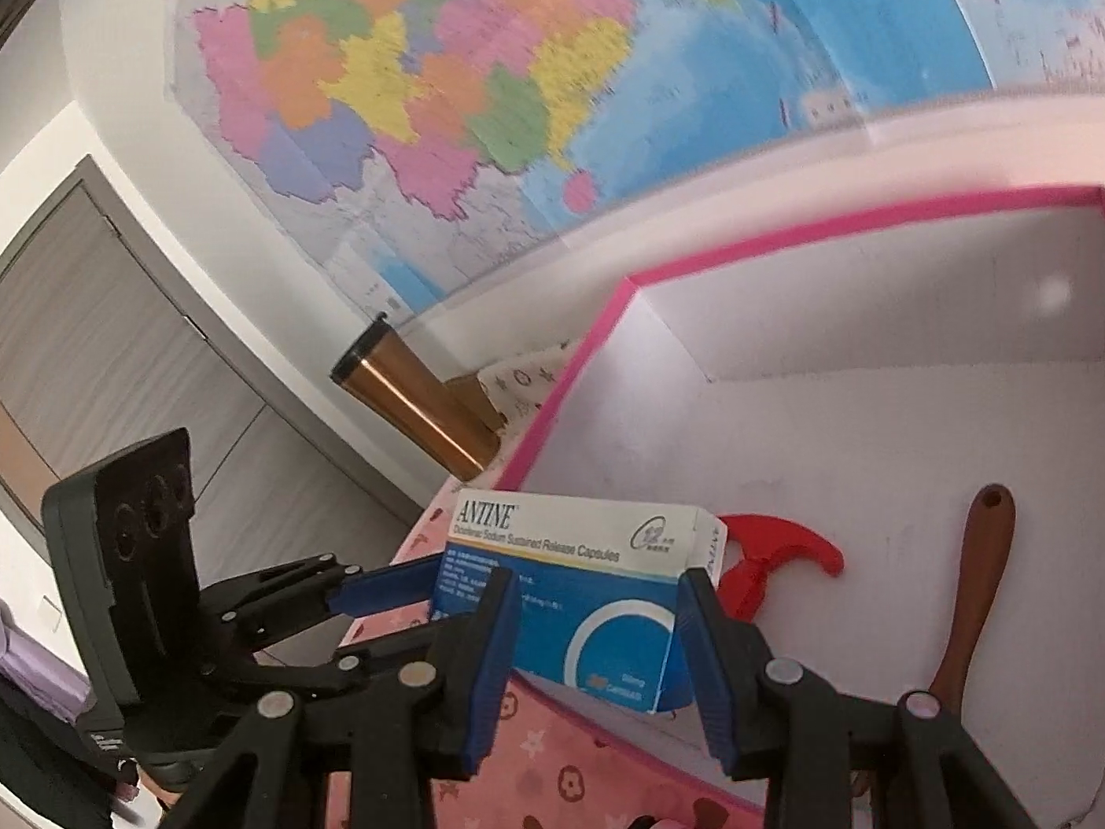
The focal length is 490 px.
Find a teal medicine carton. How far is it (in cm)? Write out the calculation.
Position in the image: (598, 568)
Opposite edges: (554, 681), (596, 499)
Span in the image = sqrt((596 - 554)**2 + (681 - 499)**2) = 187 px
Real span ~ 5.8 cm
Depth = focal length * real span / span in the image = 490 * 5.8 / 187 = 15.2 cm
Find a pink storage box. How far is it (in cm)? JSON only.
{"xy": [843, 376], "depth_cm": 27.2}
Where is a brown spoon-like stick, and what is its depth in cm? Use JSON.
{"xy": [992, 514], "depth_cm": 15.2}
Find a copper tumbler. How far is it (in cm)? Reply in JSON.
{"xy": [380, 369], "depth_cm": 43.6}
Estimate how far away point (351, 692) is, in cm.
12.0
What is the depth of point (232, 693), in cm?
11.5
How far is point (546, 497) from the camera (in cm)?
16.4
